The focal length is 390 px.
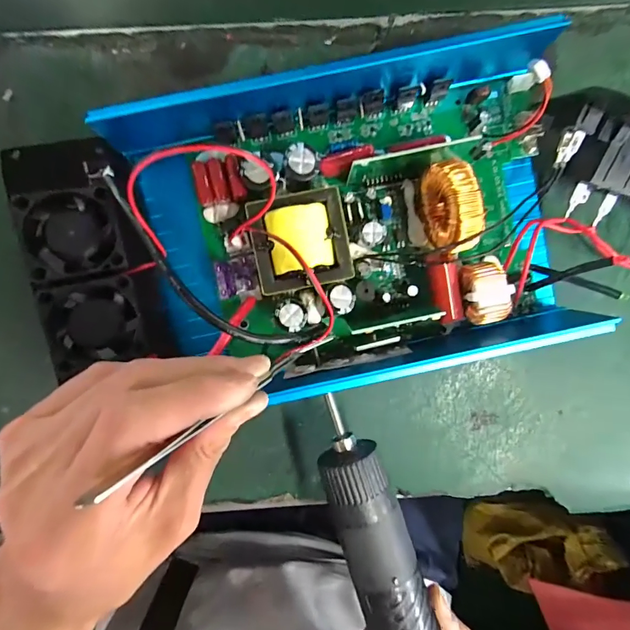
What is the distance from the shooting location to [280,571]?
345 mm

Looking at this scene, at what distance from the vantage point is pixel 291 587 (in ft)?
1.098

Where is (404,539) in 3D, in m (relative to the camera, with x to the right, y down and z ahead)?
(0.044, 0.112, 0.200)

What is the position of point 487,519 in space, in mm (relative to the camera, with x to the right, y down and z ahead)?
(412, 486, 957)

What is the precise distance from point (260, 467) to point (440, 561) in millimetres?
280

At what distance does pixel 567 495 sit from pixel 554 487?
11mm

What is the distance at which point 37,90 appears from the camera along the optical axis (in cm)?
21.4

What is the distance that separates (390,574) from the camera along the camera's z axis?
0.189 m

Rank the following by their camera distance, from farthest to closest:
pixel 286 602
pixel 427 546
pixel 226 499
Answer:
pixel 427 546 → pixel 286 602 → pixel 226 499

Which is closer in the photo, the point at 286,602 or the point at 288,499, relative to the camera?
the point at 288,499

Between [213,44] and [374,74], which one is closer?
[374,74]

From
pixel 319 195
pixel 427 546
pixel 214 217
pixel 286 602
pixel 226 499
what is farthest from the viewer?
pixel 427 546

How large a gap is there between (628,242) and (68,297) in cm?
30.4

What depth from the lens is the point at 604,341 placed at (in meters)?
0.243

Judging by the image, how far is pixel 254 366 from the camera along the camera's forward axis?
0.551 feet

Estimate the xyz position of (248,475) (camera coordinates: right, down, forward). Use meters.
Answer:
(-0.040, 0.097, 0.240)

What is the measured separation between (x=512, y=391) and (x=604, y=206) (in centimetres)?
11.6

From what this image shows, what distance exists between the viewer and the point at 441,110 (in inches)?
8.14

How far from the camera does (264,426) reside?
9.34 inches

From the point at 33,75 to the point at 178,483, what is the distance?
229 millimetres

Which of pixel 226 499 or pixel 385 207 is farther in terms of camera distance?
pixel 226 499

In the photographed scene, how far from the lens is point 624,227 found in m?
0.232

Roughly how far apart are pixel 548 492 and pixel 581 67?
254 millimetres
